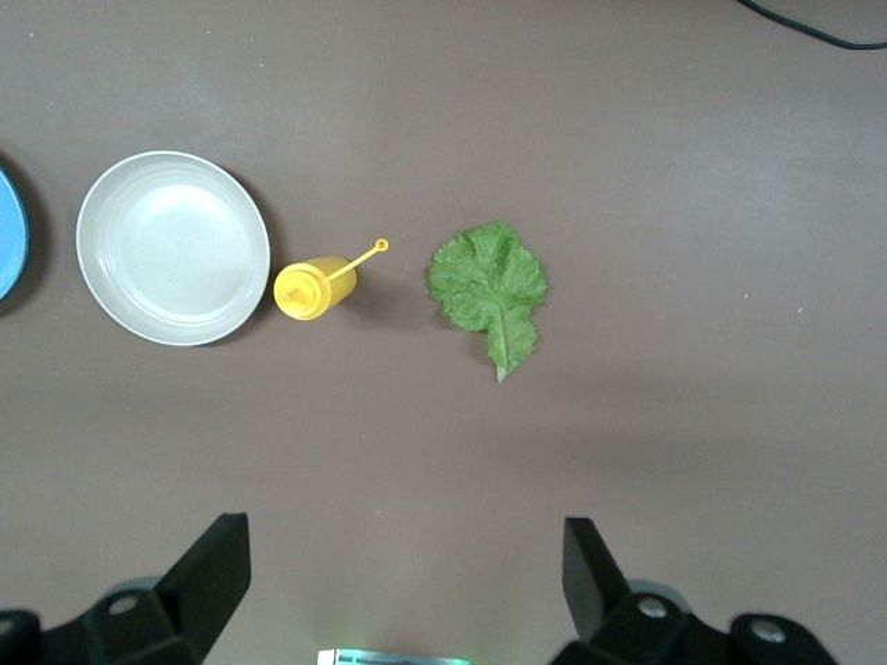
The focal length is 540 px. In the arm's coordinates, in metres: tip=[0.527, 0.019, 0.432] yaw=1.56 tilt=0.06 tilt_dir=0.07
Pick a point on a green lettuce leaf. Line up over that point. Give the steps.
Green lettuce leaf: pixel (488, 288)
Going straight down, the gripper lands at: (431, 320)
Offset right in the image ≈ 0.062 m
Offset up in the image ≈ 0.035 m
Image right, in the arm's axes = (cos(yaw), sin(yaw)) = (cos(1.56), sin(1.56)) = (0.011, 1.000)
Image up, in the arm's axes = (-sin(yaw), cos(yaw)) = (-1.000, 0.011)
Move = offset right * image right + offset up * image up = 0.062 * (0.011, 1.000) + 0.035 * (-1.000, 0.011) = (-0.034, 0.062) m
New position = tip + move = (0.527, 0.019) + (-0.034, 0.062) = (0.493, 0.081) m
Length of the move = sqrt((-0.034)^2 + 0.062^2) = 0.071 m
Lined up already (within 0.02 m)? 0.071 >= 0.02, so no
